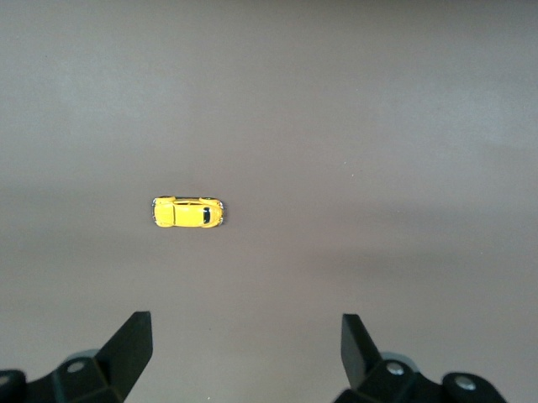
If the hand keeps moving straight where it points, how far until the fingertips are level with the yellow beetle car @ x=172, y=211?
About 33.5 cm, forward only.
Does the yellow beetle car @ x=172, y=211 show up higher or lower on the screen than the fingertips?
The yellow beetle car @ x=172, y=211 is higher in the image.
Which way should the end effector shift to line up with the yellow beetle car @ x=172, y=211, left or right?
For the yellow beetle car @ x=172, y=211, it's left.
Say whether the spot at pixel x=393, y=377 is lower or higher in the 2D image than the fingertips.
In the 2D image, the spot at pixel x=393, y=377 appears lower than the fingertips.
